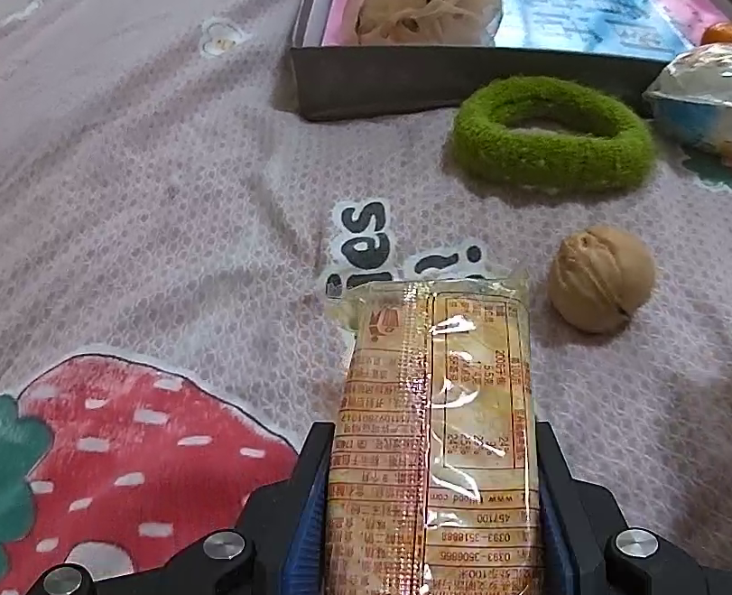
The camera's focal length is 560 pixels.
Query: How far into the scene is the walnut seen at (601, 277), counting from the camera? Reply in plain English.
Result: The distance from the camera to the walnut seen at (601, 277) is 14.5 cm.
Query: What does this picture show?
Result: A gripper holds a long, shiny snack packet over a strawberry-patterned cloth, with a walnut, a fuzzy green ring and an open box nearby.
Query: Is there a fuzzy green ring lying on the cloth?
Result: Yes, a fuzzy green ring is lying on the cloth.
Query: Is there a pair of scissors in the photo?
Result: No, there are no scissors in view.
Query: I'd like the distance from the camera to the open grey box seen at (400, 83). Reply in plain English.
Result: The open grey box seen at (400, 83) lies at roughly 23.3 cm from the camera.
